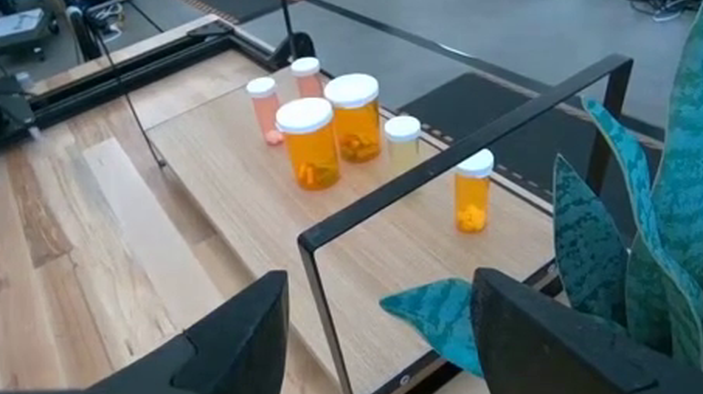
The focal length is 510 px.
Direction to move the gripper sideways, away from the pink bottle at <261, 87>: right.
The gripper is, relative to the orange medicine bottle at <306, 112> in this image, on the right.
